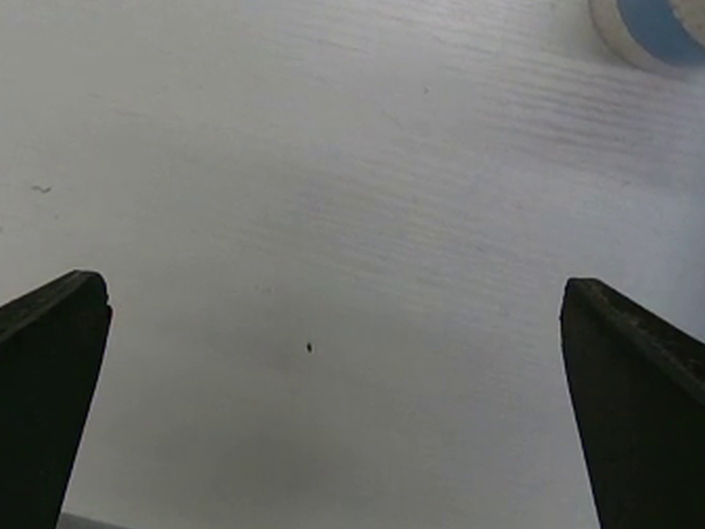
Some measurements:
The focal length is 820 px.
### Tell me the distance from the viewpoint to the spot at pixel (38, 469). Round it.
Close to 12 cm.

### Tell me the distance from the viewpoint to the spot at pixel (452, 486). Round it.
Close to 35 cm.

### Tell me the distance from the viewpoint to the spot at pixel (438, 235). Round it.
Close to 33 cm.

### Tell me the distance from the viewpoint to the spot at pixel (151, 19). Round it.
Close to 32 cm.

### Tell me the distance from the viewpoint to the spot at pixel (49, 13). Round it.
Close to 32 cm.

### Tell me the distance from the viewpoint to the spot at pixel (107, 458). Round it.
Close to 36 cm.

